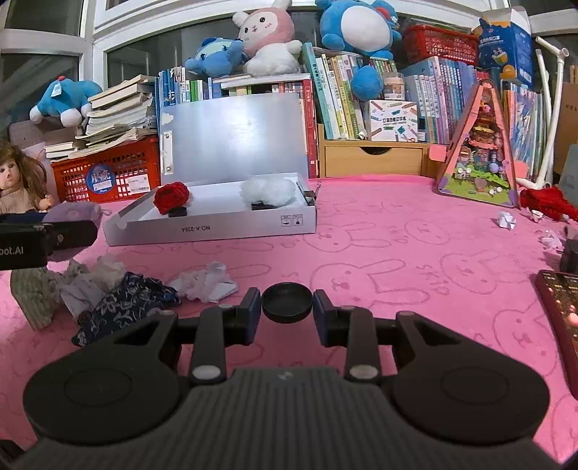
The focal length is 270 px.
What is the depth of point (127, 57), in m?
0.693
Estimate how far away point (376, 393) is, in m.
0.048
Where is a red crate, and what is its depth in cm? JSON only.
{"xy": [424, 41], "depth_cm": 49.0}
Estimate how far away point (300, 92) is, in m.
0.550
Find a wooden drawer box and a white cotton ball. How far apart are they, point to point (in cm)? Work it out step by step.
Wooden drawer box: at (342, 160), depth ≈ 57.3 cm
White cotton ball: at (275, 191), depth ≈ 41.8 cm
Difference in the image plane ≈ 16.8 cm
Depth difference = 57.3 - 41.8 = 15.5 cm
Total distance = √(difference in the image plane² + depth difference²) = √(16.8² + 15.5²) = 22.9 cm
